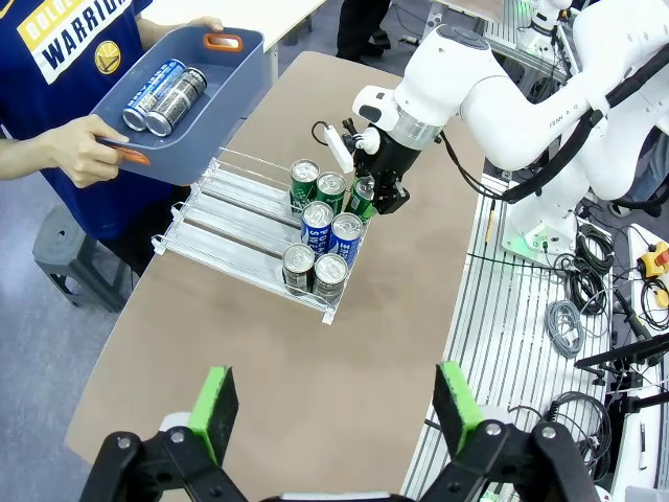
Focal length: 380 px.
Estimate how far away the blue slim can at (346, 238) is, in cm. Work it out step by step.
True size ≈ 4.7 cm
Edges: (331, 235), (359, 242)
Size in the image = √((359 - 331)² + (242 - 235)²) = 29 px
Distance = focal length · true size / size in the image = 380 · 4.7 / 29 = 61.6 cm
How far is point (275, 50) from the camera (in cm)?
127.7
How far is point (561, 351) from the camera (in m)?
0.829
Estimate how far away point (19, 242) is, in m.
1.562
